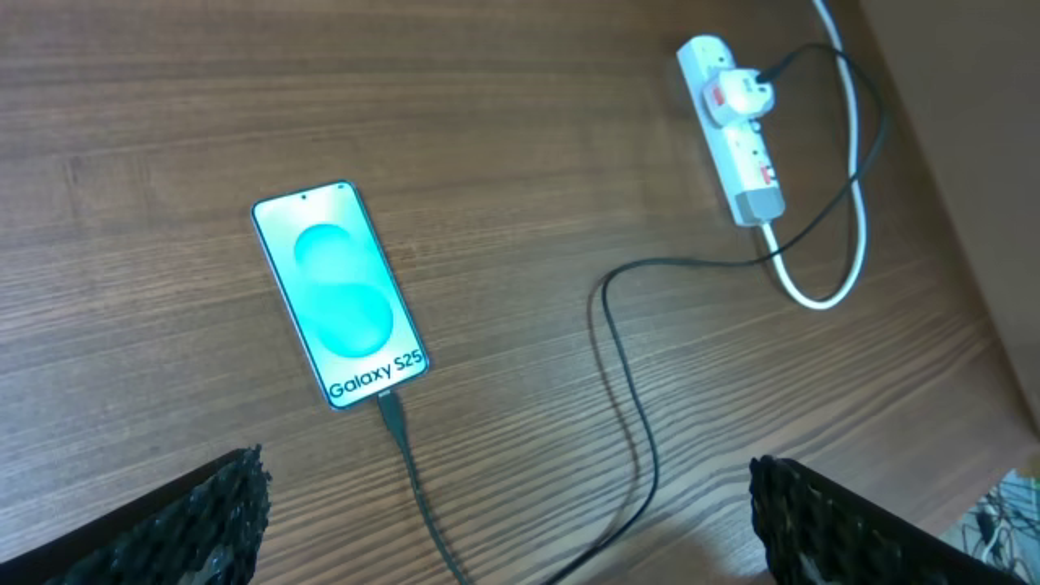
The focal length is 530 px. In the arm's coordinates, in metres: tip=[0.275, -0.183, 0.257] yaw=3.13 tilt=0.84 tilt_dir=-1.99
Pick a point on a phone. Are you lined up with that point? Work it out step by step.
Phone: pixel (345, 301)
Where the gripper would land if lowered vertically: (342, 459)
Error right in the picture ≈ -0.009 m
Error up in the picture ≈ 0.100 m
Picture right, in the arm's axes = (cos(yaw), sin(yaw)) = (cos(3.13), sin(3.13)) = (-1.000, 0.012)
Picture up, in the arm's axes = (-sin(yaw), cos(yaw)) = (-0.012, -1.000)
Move = error right * picture right + error up * picture up = -0.009 * (-1.000, 0.012) + 0.100 * (-0.012, -1.000) = (0.008, -0.100) m
New position = tip + move = (0.275, -0.183) + (0.008, -0.100) = (0.283, -0.283) m
Length of the move = sqrt(0.008^2 + (-0.100)^2) = 0.100 m
Lined up (within 0.02 m)? 0.100 >= 0.02, so no
